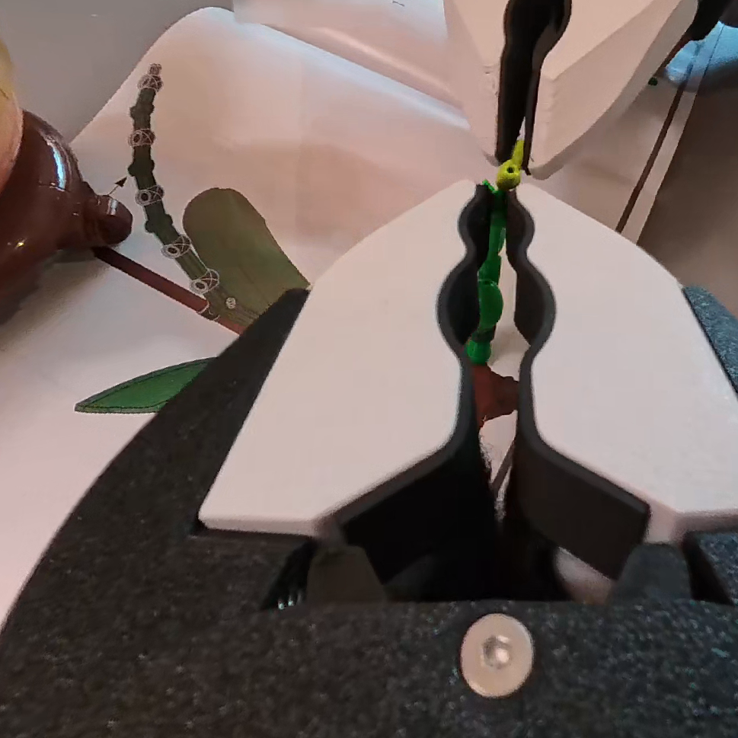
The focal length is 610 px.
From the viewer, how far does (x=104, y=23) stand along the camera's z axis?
234 millimetres

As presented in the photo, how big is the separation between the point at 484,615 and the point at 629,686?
1.3 cm

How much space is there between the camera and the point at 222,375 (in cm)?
8.9

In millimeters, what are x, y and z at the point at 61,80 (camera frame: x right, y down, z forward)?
(-105, -104, 224)

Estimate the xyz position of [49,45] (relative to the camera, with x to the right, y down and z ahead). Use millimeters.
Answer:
(-113, -120, 231)

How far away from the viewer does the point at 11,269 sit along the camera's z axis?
0.171m

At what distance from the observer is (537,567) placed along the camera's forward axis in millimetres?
156

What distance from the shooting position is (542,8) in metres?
0.130

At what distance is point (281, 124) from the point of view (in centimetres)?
20.5

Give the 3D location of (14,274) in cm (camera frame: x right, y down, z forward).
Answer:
(-8.4, -2.7, 17.2)

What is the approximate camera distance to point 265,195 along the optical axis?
198 mm

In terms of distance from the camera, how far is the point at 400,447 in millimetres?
76

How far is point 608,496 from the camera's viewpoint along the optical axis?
0.067 metres
